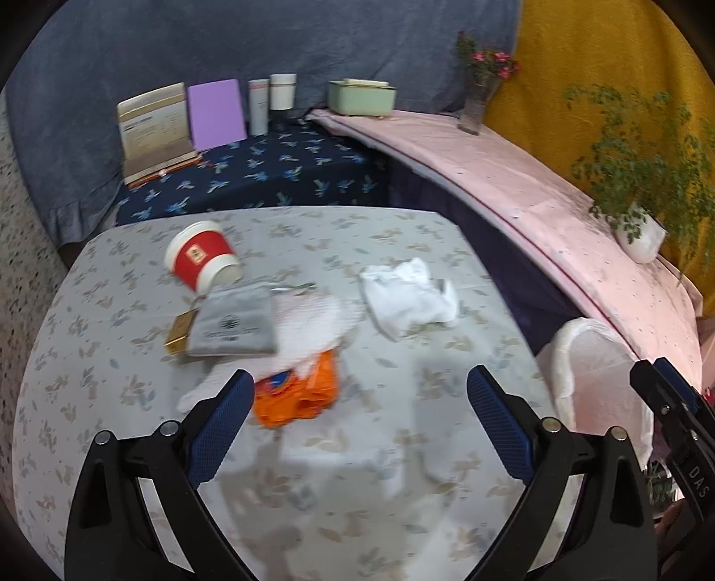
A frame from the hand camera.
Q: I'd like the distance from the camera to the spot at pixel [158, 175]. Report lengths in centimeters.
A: I'd estimate 51.1 cm.
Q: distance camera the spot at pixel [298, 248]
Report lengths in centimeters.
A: Somewhere near 34.0 cm.
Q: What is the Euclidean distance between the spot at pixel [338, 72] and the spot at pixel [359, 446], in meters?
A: Close to 1.012 m.
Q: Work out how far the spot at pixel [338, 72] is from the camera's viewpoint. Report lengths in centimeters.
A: Estimated at 71.7 cm.
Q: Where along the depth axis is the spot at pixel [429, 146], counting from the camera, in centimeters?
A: Estimated at 62.6 cm.
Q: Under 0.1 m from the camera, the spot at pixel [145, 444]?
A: Yes.
